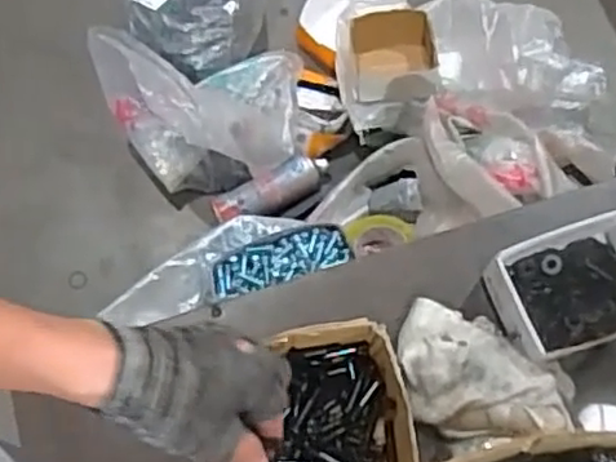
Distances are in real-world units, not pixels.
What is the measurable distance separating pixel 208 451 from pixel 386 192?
0.855 meters

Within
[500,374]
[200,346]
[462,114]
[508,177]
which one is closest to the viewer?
[200,346]

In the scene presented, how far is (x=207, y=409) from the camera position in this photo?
18.46 inches

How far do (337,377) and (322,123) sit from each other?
0.794 m

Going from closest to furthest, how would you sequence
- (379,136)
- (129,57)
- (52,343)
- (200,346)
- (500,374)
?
(52,343) < (200,346) < (500,374) < (129,57) < (379,136)

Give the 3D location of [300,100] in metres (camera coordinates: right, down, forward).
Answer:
(-0.013, -0.229, 1.402)

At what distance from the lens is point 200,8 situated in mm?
1327

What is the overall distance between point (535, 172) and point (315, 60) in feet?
2.132

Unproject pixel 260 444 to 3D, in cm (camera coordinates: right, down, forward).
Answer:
(-3.0, 13.6, 52.1)

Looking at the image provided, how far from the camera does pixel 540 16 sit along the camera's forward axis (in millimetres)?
1392

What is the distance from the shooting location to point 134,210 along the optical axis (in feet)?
4.623

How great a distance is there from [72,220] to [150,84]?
13.52 inches

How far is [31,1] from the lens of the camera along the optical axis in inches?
63.04

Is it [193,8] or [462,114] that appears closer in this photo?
[462,114]

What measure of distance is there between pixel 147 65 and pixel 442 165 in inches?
21.52

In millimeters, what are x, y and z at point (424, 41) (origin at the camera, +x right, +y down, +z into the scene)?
(202, -329, 1383)

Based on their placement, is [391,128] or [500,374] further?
[391,128]

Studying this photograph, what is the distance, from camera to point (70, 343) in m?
0.441

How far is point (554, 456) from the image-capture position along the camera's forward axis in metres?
0.516

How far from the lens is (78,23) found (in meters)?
1.579

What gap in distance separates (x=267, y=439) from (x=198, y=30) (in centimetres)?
94.2

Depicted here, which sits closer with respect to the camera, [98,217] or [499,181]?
[499,181]

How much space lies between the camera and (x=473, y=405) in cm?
60.6
